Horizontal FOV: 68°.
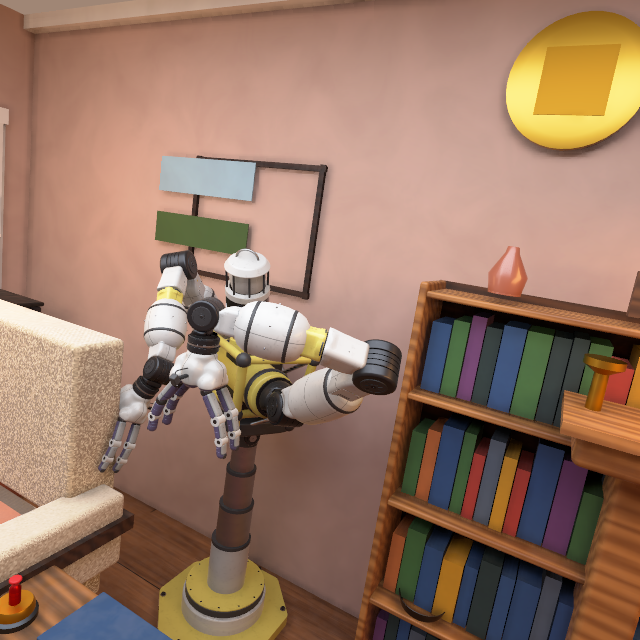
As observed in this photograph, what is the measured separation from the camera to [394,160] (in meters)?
1.956

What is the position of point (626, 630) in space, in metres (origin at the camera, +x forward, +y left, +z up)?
(1.310, -0.853, -0.865)

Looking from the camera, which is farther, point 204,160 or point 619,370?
point 204,160

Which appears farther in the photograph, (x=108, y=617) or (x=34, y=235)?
(x=34, y=235)

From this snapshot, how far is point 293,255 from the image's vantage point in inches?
87.56

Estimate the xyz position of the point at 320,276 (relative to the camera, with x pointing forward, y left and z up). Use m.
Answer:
(2.167, -0.002, 0.200)

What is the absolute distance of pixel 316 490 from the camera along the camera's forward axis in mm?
2282

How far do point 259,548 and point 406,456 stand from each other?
1.180 meters

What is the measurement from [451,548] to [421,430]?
0.455 m

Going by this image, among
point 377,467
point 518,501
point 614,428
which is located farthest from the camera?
point 377,467

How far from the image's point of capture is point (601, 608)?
1.335 metres

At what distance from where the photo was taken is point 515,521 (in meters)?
1.531

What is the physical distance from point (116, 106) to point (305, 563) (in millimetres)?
2686

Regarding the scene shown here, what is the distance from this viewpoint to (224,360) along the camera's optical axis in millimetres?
1960

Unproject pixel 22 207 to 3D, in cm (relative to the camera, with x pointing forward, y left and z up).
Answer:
(311.4, 196.9, 74.5)

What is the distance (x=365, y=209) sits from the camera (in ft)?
6.676

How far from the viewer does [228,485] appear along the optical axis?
2000 mm

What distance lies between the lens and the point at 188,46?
7.886ft

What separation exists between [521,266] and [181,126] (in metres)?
1.894

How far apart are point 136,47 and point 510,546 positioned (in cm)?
293.6

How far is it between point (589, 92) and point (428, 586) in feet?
5.891

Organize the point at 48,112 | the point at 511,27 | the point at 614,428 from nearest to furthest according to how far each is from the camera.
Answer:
the point at 614,428, the point at 511,27, the point at 48,112

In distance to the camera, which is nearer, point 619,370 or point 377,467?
point 619,370
